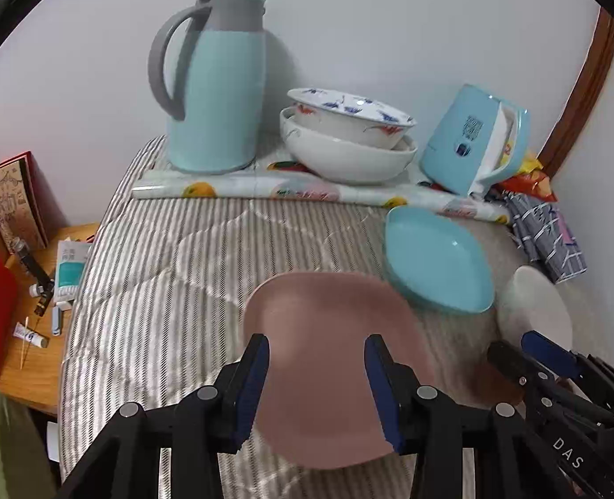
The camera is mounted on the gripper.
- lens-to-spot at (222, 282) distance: 23.3 cm.
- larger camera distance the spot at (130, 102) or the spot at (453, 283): The spot at (130, 102).
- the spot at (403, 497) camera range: 12.9 cm.
